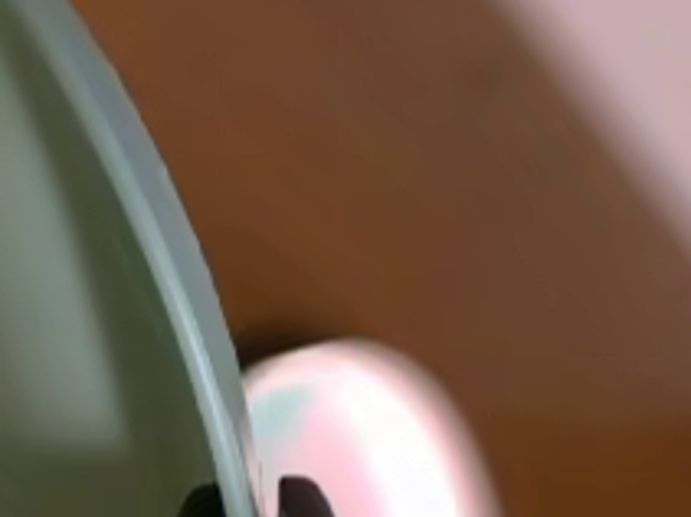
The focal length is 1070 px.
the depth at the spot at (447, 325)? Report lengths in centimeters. 52.3 centimeters
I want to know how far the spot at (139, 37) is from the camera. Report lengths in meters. 0.388 meters
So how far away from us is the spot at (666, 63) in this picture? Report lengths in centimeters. 65.6 centimeters
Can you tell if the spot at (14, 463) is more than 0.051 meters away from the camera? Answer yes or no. yes
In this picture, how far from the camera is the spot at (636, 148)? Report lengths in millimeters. 730 millimeters
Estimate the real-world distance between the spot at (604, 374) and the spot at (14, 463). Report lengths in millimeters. 568 millimeters
